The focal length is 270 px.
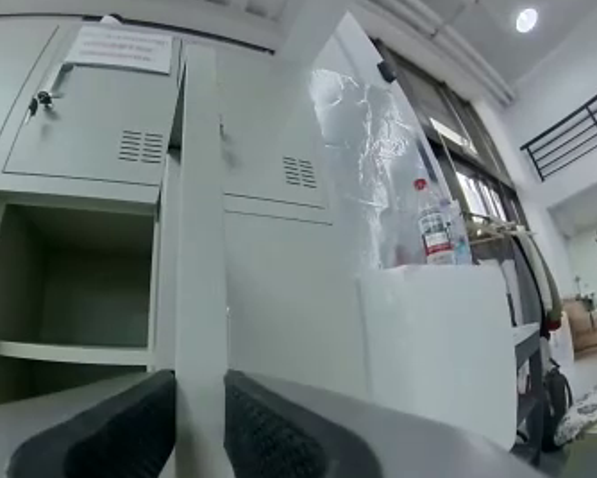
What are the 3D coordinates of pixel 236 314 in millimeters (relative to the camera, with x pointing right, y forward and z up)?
(-80, 356, -103)

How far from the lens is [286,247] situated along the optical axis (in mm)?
441

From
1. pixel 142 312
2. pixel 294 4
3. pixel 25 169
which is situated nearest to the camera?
pixel 25 169

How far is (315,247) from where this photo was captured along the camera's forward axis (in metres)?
0.473

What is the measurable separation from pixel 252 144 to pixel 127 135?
0.226 meters

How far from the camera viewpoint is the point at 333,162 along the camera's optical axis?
643mm

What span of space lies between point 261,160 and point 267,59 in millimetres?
349

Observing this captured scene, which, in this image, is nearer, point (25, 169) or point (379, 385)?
point (25, 169)

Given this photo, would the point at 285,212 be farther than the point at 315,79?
No

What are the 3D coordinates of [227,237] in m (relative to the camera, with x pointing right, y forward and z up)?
(-0.102, 0.388, 0.003)

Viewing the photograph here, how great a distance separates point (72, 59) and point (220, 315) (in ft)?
1.916

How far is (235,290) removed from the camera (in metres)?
0.366

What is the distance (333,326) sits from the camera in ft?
1.442

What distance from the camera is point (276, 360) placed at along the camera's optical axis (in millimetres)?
366

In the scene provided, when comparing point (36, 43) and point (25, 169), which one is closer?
point (25, 169)

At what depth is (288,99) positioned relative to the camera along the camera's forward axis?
0.599 meters

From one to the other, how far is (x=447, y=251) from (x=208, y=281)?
0.658 m

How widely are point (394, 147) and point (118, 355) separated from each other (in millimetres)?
871

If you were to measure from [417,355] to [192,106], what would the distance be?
0.475m

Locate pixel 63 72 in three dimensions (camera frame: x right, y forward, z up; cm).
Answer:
(-40.3, 32.0, 32.2)

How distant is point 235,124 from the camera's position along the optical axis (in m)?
0.481

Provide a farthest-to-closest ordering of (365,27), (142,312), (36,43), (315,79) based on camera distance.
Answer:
1. (365,27)
2. (315,79)
3. (142,312)
4. (36,43)

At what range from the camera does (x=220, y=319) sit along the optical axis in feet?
0.349
